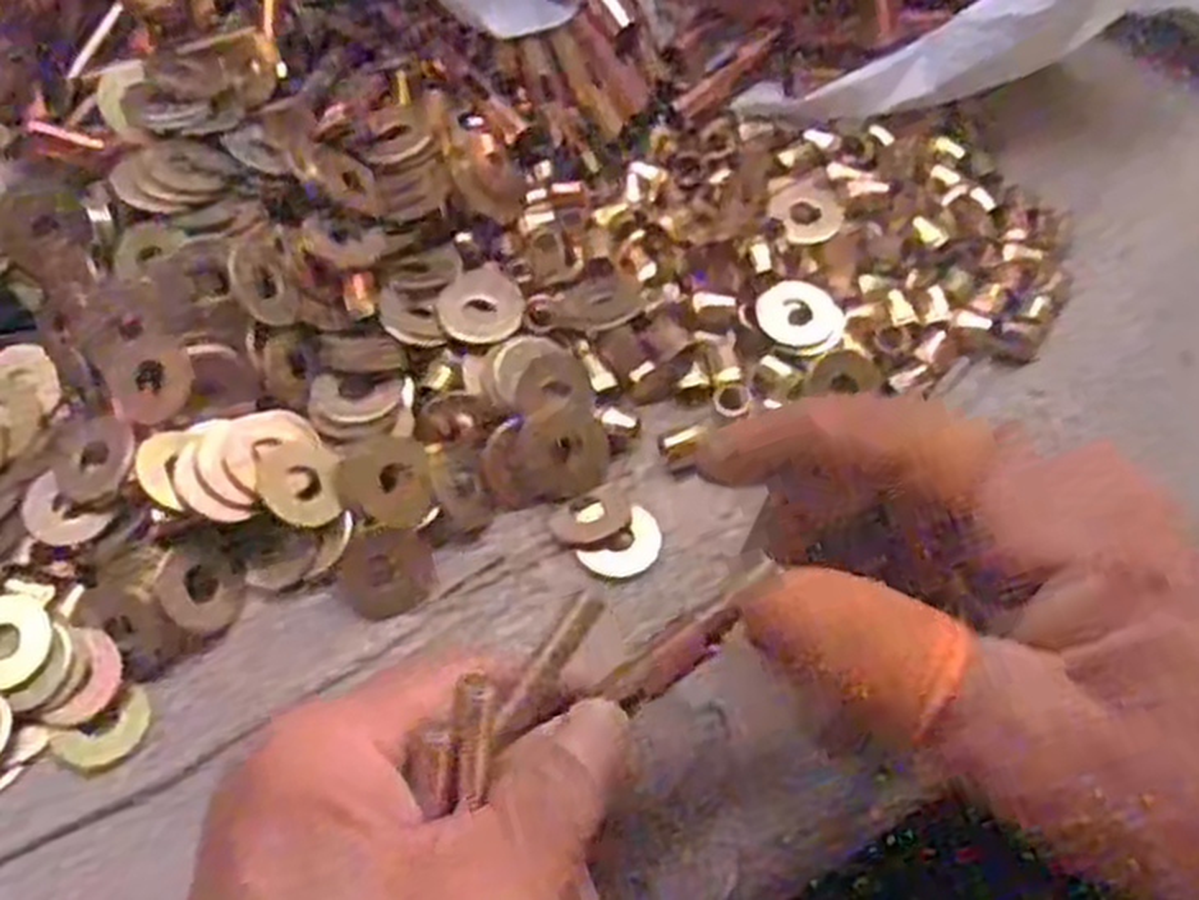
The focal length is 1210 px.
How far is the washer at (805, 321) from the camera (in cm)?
31.4
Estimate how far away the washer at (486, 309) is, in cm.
30.7
